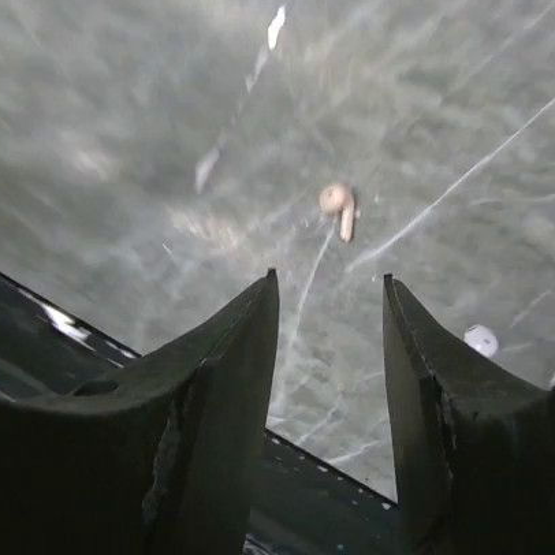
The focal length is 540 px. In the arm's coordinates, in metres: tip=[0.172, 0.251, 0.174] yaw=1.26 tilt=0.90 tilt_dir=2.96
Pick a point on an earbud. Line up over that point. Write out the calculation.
Earbud: pixel (338, 207)
Going straight down, the gripper lands at: (384, 260)
Offset right in the picture: about -0.025 m
Offset up in the picture: about 0.029 m
Picture right, in the arm's axes = (cos(yaw), sin(yaw)) = (cos(1.26), sin(1.26)) = (0.306, 0.952)
Picture up, in the arm's axes = (-sin(yaw), cos(yaw)) = (-0.952, 0.306)
Move = offset right * picture right + offset up * picture up = -0.025 * (0.306, 0.952) + 0.029 * (-0.952, 0.306) = (-0.035, -0.015) m
Goal = tip + move = (0.172, 0.251) + (-0.035, -0.015) = (0.137, 0.236) m
Distance to move = sqrt((-0.035)^2 + (-0.015)^2) = 0.038 m
Lined up before the move (within 0.02 m)? 0.038 >= 0.02, so no
